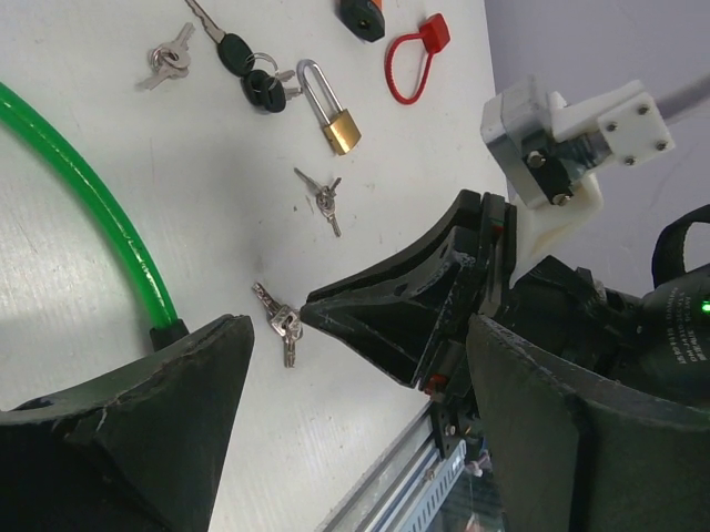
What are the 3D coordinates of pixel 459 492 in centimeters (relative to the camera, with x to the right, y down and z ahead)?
(12.7, 27.1, 52.7)

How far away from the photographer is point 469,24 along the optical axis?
1.973 feet

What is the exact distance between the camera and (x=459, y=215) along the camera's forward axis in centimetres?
21.3

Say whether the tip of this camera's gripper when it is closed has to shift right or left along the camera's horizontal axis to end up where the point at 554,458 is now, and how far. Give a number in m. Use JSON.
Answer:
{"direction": "right", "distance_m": 0.037}

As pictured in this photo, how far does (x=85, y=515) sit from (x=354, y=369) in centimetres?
30.3

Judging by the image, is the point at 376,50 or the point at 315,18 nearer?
the point at 315,18

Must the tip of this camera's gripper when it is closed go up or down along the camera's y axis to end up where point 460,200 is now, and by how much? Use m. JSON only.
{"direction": "up", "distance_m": 0.053}

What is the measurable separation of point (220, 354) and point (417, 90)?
42.5 centimetres

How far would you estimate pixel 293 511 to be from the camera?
0.302 m

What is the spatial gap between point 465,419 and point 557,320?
364 millimetres

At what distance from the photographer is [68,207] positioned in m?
0.195

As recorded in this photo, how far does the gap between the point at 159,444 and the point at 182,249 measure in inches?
6.75

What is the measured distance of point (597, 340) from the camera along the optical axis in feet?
0.654

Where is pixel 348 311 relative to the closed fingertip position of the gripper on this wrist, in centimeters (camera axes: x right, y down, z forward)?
(-0.4, 0.5, 9.2)

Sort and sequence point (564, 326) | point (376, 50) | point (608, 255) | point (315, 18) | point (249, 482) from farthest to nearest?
point (608, 255) > point (376, 50) > point (315, 18) > point (249, 482) > point (564, 326)

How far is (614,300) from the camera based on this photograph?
20.9 centimetres

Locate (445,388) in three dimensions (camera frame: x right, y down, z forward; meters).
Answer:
(0.047, 0.062, 0.228)

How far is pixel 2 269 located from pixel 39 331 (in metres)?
0.029

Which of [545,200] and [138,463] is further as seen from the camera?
[545,200]

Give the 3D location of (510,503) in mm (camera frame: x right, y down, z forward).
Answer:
(38, 57, 105)

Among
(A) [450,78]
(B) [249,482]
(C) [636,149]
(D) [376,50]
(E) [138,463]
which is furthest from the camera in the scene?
(A) [450,78]

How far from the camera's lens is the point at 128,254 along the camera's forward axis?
20.6 cm

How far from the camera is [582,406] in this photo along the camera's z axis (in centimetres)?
7.3

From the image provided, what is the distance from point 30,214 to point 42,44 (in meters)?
0.076

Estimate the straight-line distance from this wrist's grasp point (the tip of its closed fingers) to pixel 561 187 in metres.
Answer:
0.091

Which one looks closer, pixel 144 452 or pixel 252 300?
pixel 144 452

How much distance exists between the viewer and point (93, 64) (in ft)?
0.675
